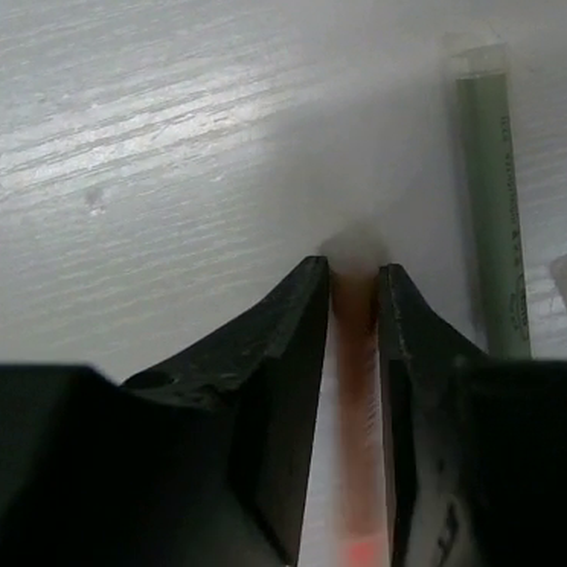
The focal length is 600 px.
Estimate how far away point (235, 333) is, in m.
0.096
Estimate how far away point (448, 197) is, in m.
0.148
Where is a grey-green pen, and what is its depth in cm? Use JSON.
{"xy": [483, 72], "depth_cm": 14.0}
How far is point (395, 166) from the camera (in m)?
0.146
